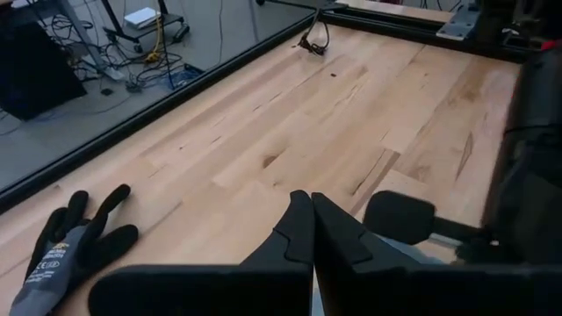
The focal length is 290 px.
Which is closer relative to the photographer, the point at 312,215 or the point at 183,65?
the point at 312,215

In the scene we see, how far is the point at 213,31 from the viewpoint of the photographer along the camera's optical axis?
2.811 meters

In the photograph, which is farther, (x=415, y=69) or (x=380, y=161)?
(x=415, y=69)

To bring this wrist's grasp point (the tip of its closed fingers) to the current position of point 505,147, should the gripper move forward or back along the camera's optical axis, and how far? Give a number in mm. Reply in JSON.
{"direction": "forward", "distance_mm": 67}

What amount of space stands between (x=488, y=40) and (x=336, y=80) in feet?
0.956

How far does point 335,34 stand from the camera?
2.157ft

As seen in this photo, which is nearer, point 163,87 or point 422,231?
point 422,231

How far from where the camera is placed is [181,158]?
16.30 inches

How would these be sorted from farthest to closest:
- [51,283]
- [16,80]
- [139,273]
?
[16,80]
[51,283]
[139,273]

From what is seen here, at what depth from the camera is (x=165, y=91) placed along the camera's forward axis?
209.1 centimetres

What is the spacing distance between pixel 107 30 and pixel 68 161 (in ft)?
9.755

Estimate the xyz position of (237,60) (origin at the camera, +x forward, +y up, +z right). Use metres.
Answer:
(0.584, 0.208, -0.094)

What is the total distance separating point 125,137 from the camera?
18.12 inches

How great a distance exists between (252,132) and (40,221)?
0.300m

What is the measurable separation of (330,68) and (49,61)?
2.355 m

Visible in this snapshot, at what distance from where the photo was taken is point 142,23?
263.9cm

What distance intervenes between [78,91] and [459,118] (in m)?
2.611

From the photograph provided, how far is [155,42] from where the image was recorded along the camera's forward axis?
2672 millimetres

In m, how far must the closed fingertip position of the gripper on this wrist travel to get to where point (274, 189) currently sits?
0.250

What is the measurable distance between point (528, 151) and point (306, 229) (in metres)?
0.160

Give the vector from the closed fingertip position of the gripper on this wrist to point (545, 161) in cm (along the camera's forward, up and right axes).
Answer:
(4.5, 1.9, 13.4)

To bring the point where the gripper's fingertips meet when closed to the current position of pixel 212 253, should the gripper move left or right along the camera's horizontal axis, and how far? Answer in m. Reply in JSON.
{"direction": "left", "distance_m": 0.087}

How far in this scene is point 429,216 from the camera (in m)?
0.183

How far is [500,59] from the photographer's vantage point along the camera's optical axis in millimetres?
514

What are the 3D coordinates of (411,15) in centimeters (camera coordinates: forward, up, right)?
(66.6, 34.5, 30.2)

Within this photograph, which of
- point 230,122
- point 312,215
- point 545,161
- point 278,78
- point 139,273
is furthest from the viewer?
point 278,78

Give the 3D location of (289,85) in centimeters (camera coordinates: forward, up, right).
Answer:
(52.3, 13.9, 1.1)
